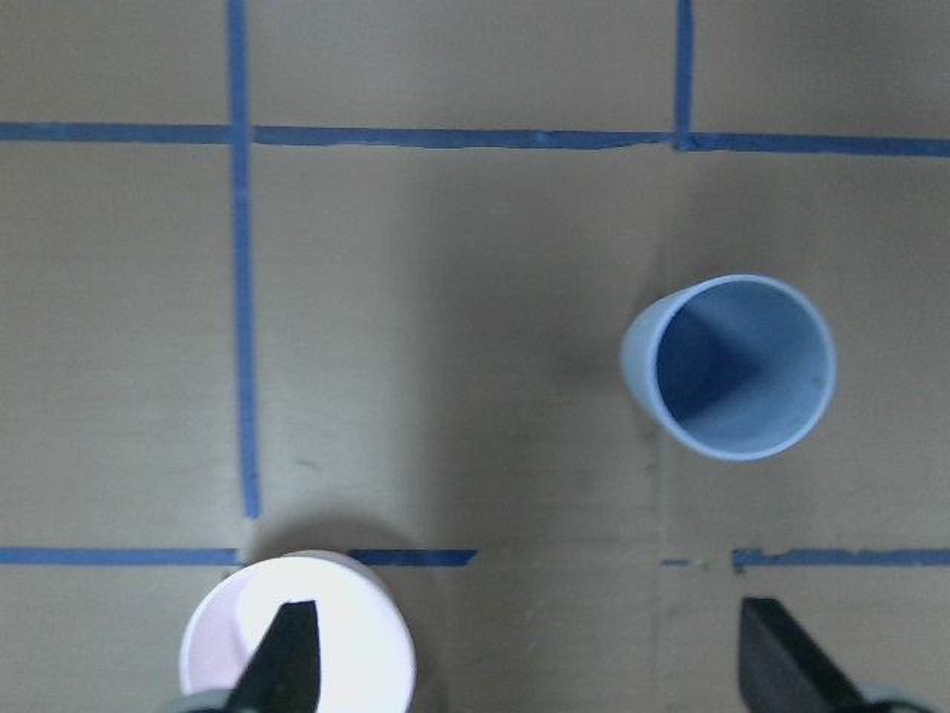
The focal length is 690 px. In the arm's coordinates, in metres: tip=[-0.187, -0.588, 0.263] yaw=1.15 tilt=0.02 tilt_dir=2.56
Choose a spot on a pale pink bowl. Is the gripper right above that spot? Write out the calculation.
Pale pink bowl: at (365, 642)
Spot straight below the gripper: (498, 417)
Error right in the picture ≈ -0.079 m
Error up in the picture ≈ -0.127 m
Picture right, in the arm's axes = (cos(yaw), sin(yaw)) = (cos(1.15), sin(1.15)) = (0.408, 0.913)
Picture up, in the arm's axes = (-sin(yaw), cos(yaw)) = (-0.913, 0.408)
Move = error right × picture right + error up × picture up = -0.079 × (0.408, 0.913) + (-0.127) × (-0.913, 0.408) = (0.084, -0.124) m
New position = tip + move = (-0.187, -0.588) + (0.084, -0.124) = (-0.103, -0.712) m
Length of the move = √(0.084² + (-0.124)²) = 0.150 m
Lined up (within 0.02 m)? 0.150 ≥ 0.02, so no
